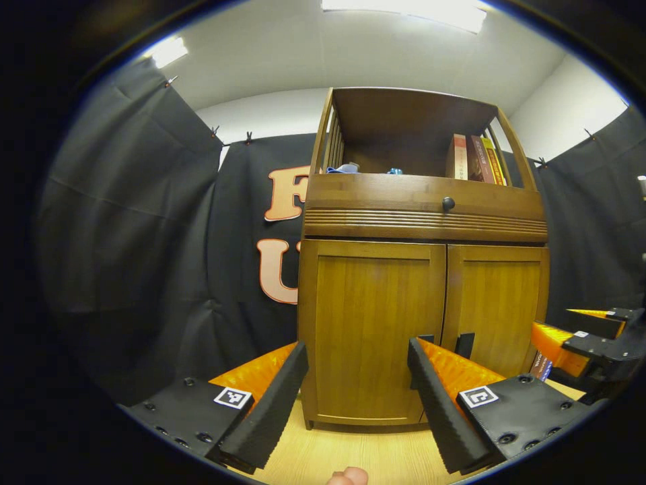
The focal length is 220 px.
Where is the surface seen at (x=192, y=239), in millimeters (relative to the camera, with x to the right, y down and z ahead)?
(-605, -18, 865)

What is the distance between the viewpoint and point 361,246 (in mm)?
388

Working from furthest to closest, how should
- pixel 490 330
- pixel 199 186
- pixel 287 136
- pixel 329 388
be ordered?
1. pixel 287 136
2. pixel 199 186
3. pixel 329 388
4. pixel 490 330

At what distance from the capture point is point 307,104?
1.378 m

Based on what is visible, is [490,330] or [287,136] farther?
[287,136]

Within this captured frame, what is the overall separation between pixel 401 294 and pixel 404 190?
231 millimetres

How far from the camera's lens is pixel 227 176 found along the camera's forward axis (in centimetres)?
105.2

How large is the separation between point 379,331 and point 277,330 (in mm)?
707

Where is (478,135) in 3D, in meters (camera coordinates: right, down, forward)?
(0.596, -0.504, 0.594)

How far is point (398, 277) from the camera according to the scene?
36.9cm

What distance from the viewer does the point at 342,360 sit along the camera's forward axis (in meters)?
0.369

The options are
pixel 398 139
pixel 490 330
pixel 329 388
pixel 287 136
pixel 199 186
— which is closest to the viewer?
pixel 490 330

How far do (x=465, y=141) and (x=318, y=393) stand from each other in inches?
36.00

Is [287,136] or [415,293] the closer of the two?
[415,293]

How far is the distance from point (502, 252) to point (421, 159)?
61.2 cm

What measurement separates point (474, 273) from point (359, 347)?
28.0 centimetres

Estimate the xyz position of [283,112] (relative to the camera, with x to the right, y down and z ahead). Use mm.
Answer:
(-361, -1156, 1408)

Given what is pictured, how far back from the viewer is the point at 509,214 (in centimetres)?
32.7

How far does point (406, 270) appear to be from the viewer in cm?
36.7

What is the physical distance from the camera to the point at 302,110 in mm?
1373

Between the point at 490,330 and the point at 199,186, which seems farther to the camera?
the point at 199,186

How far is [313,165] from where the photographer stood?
459 mm

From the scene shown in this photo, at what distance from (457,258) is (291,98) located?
1.886m
